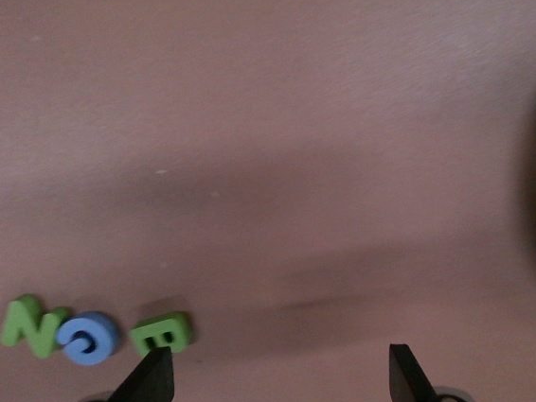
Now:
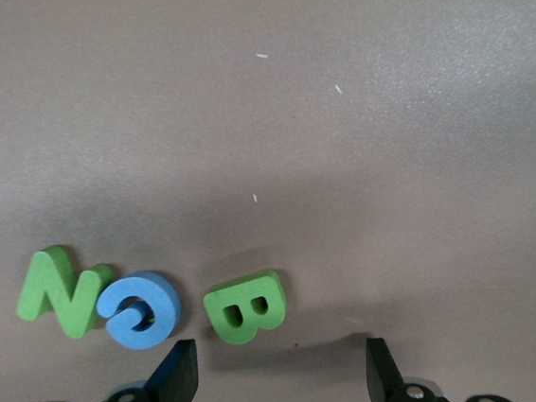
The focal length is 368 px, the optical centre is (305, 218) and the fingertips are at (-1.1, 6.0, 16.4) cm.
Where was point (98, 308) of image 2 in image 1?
[57, 338]
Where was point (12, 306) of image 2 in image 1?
out of view
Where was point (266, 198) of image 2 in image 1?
[173, 263]
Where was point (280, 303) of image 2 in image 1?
[182, 336]
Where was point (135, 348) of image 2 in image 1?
[85, 364]
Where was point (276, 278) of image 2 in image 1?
[179, 319]
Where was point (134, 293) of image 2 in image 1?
[81, 329]
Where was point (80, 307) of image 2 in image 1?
[44, 337]
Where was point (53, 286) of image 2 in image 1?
[25, 323]
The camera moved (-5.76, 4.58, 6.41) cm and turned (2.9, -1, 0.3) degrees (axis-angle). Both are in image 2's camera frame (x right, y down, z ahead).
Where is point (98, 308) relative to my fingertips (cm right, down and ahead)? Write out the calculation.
In image 1: (57, 338)
Lens distortion: small
Corrected for the turn = (57, 338) rotated by (-2.9, 1, -0.3) degrees = (63, 359)
Shift in y = 359 - 308 = 51 px
Pixels from centre = 359 - 218 = 141 px
Depth = (focal length · move down - pixels from centre · move ahead) / shift = (368 · 4.58 - 141 · 6.41) / 51 = (1685.44 - 903.81) / 51 = 781.63 / 51 = 15.3 cm
Right of the camera = (x - centre x) · depth / focal length = (98 - 305) · 15.3 / 368 = -8.6 cm
Down from the camera = (y - centre y) · depth / focal length = (308 - 218) · 15.3 / 368 = 3.7 cm
Offset = (right, down, depth) - fingertips = (-8.6, 3.7, 15.3) - (-1.1, 6.0, 16.4) = (-7.5, -2.3, -1.1) cm
Between the fingers? no
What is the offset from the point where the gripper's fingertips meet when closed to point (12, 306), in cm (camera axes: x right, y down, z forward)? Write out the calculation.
In image 1: out of view, so can't triangulate
Depth ≈ 15.8 cm
Right of the camera ≈ -12.7 cm
Down from the camera ≈ 3.9 cm
Offset = (right, down, depth) - fingertips = (-12.7, 3.9, 15.8) - (-1.1, 6.0, 16.4) = (-11.6, -2.1, -0.6) cm
Between the fingers? no
